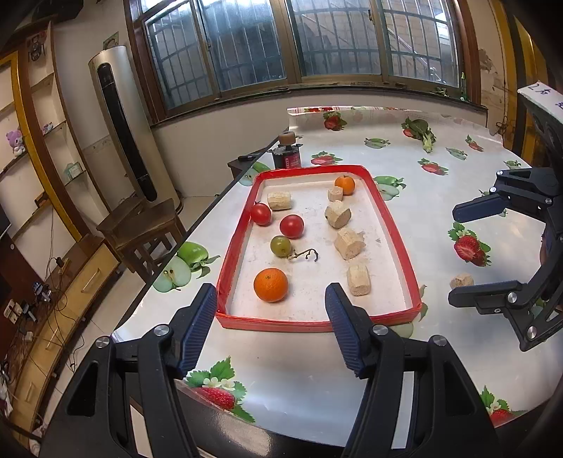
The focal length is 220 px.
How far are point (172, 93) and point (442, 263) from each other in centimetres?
232.6

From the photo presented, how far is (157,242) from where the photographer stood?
1562mm

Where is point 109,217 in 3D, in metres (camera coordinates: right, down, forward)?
(-1.130, -0.092, 1.217)

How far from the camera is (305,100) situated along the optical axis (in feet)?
4.11

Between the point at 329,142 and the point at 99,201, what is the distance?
190.6 cm

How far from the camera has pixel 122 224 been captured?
1125 mm

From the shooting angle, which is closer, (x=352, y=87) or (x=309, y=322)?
(x=309, y=322)

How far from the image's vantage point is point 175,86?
161.2 cm

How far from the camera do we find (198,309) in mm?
93

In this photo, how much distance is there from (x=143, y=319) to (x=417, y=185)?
502 mm

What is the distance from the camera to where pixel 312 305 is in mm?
216

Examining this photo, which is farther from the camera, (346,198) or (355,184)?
(355,184)

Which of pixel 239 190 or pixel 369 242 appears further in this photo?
pixel 239 190

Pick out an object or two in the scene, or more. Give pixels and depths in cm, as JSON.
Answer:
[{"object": "wooden stool", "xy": [141, 229], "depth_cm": 99.6}, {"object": "dark red can", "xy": [287, 155], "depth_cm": 41.8}, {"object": "green grape", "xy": [280, 246], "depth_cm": 26.5}, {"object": "red-rimmed white tray", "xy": [232, 243], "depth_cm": 27.3}]

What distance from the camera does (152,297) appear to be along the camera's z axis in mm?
242

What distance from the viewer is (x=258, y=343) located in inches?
7.60

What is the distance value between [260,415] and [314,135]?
70.3 cm

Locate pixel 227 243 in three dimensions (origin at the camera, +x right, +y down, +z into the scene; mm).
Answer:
(-64, 18, 316)
